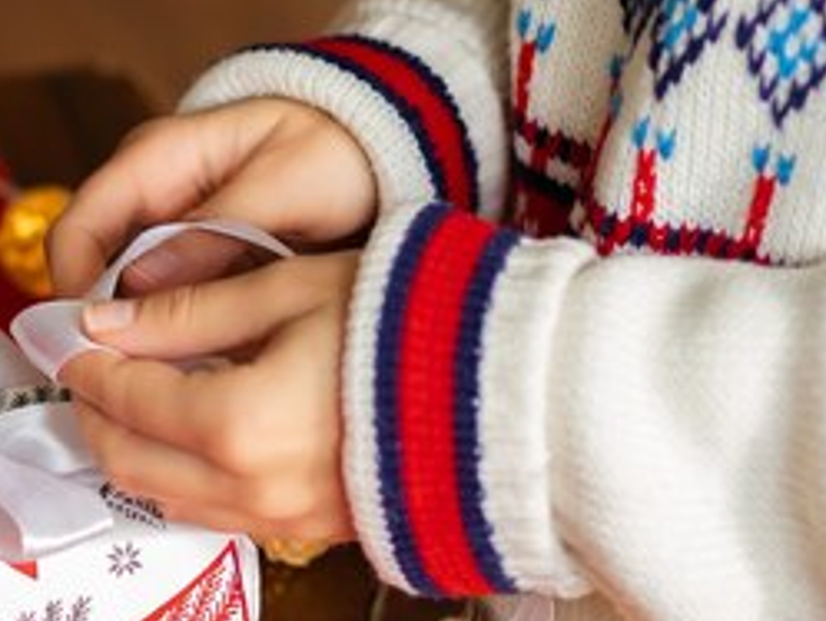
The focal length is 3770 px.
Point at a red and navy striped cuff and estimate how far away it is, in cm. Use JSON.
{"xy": [436, 403], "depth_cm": 93.0}
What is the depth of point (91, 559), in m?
0.96
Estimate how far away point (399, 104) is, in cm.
107.5
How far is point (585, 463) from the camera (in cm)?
92.3
